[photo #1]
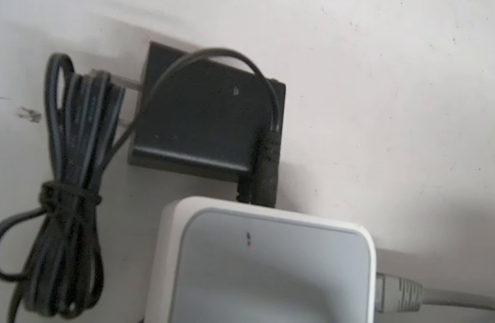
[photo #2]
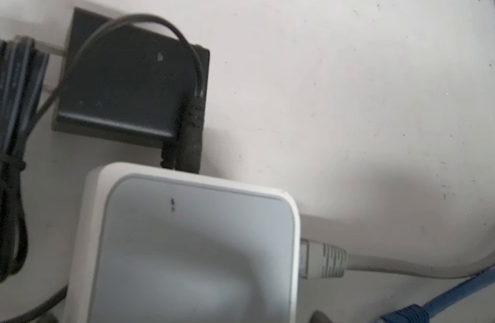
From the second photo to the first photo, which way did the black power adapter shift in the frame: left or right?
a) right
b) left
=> a
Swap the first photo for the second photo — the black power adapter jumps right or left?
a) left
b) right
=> a
